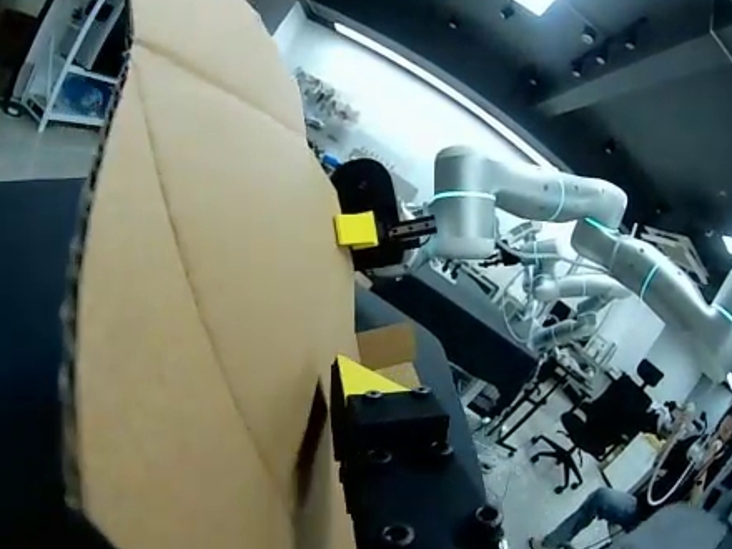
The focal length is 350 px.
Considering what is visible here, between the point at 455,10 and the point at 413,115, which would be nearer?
the point at 455,10

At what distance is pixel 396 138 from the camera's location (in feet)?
15.197

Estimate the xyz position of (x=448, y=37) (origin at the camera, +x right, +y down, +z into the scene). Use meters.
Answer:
(1.237, -3.072, 3.823)

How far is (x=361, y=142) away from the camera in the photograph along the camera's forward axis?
4.631 meters

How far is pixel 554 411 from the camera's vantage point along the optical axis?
12.415ft

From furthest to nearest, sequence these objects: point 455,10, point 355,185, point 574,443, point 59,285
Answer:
1. point 455,10
2. point 574,443
3. point 355,185
4. point 59,285

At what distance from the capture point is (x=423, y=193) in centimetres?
481.6

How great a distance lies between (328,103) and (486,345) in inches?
167.55

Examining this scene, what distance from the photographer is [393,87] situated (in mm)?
4466

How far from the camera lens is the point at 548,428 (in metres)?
3.138

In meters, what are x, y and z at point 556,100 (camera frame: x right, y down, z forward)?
(2.325, -1.898, 3.310)

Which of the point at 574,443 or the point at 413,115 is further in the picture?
the point at 413,115

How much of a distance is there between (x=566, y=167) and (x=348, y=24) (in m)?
3.640

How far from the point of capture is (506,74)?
3.940 m

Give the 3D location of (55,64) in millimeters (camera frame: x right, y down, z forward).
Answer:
(-2450, -1656, 1592)

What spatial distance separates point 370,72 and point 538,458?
4.998 m

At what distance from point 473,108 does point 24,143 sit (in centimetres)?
516.6

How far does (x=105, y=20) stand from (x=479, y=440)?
3.836 m

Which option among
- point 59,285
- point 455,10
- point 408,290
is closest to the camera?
point 59,285

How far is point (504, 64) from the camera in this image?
3.899 metres

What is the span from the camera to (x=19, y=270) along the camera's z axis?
18.9 centimetres

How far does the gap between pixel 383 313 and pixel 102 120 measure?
3094mm

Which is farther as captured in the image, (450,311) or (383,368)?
(450,311)
